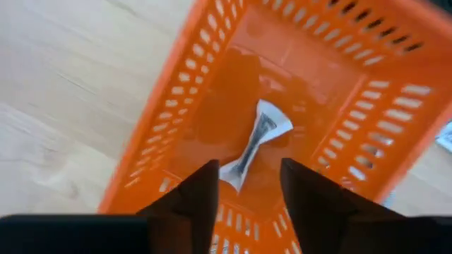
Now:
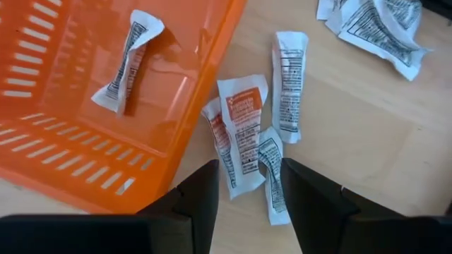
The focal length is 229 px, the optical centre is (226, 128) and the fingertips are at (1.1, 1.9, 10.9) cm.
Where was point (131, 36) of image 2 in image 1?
[258, 128]
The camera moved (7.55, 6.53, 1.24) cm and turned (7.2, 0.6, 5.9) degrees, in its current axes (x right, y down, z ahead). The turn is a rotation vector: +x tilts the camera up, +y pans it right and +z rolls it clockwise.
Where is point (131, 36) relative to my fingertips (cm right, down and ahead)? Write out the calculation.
In image 1: (258, 128)
Lens distortion: small
With the camera's turn undone = (258, 128) rotated by (-7.2, -0.6, -5.9) degrees = (257, 154)
Parallax in x = 257 - 131 = 126 px
Pixels from centre = 257 - 226 = 31 px
Depth = (focal length * move right - pixels from centre * move ahead) / parallax = (229 * 7.55 - 31 * 1.24) / 126 = (1728.95 - 38.44) / 126 = 1690.51 / 126 = 13.4 cm
Right of the camera = (x - centre x) * depth / focal length = (131 - 226) * 13.4 / 229 = -5.6 cm
Down from the camera = (y - centre y) * depth / focal length = (36 - 128) * 13.4 / 229 = -5.4 cm
From the fingertips = (right, down, depth) - fingertips = (-5.6, -5.4, 13.4) - (1.1, 1.9, 10.9) = (-6.7, -7.3, 2.5) cm
Between the fingers? no
